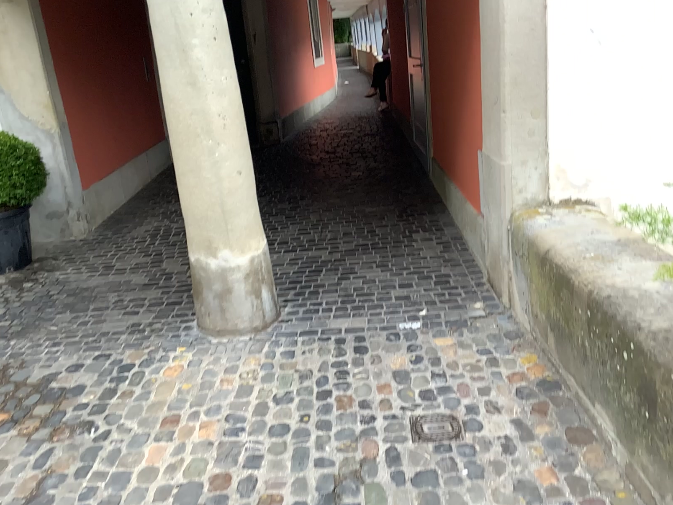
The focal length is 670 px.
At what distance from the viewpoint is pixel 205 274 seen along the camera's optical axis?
3.43m

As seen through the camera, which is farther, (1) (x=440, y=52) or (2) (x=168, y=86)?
(1) (x=440, y=52)

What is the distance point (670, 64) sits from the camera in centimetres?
309

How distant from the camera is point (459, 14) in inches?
166

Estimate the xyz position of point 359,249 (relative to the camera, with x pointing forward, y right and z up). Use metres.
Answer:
(4.87, 0.17, 0.02)

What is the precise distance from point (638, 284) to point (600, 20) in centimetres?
131

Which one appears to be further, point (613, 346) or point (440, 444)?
point (440, 444)

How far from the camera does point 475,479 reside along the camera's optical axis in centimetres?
238

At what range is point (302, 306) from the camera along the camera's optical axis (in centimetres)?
401

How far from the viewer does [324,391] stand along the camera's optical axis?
3052mm

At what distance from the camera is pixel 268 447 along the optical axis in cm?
267

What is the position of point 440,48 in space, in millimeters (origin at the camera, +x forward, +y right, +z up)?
(4933, 775, 1511)

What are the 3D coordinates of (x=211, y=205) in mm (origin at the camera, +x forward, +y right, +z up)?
(3307, -617, 231)

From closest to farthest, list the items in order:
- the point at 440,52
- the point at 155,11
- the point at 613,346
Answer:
the point at 613,346 → the point at 155,11 → the point at 440,52

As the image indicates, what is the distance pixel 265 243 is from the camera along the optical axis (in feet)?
11.7

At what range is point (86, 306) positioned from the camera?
4.31 meters

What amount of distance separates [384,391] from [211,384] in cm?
83

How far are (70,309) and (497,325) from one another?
2.66 meters

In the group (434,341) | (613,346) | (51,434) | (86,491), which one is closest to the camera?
(613,346)

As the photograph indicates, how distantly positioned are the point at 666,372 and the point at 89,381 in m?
2.61

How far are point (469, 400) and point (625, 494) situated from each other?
0.83 metres

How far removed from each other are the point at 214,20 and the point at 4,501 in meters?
2.21

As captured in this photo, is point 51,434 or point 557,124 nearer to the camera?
point 51,434
